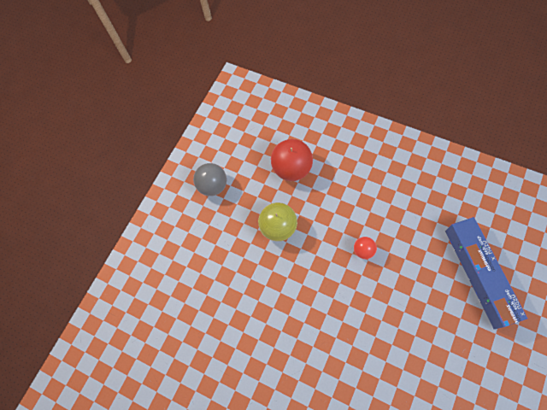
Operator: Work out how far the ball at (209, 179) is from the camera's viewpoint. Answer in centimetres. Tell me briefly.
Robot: Approximately 79.6 centimetres.
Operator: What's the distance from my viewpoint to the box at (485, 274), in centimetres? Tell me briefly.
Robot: Estimated at 72.2 centimetres.
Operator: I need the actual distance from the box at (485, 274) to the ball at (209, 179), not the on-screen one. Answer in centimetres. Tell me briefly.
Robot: Estimated: 49.6 centimetres.
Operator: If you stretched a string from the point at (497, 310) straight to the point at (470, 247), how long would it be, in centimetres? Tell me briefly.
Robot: approx 10.8 centimetres
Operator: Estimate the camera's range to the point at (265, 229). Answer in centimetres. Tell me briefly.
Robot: Maybe 76.2 centimetres.
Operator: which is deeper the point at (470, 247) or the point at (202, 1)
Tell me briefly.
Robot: The point at (202, 1), I'd say.
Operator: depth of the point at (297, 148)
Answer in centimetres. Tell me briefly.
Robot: The depth is 79.2 centimetres.
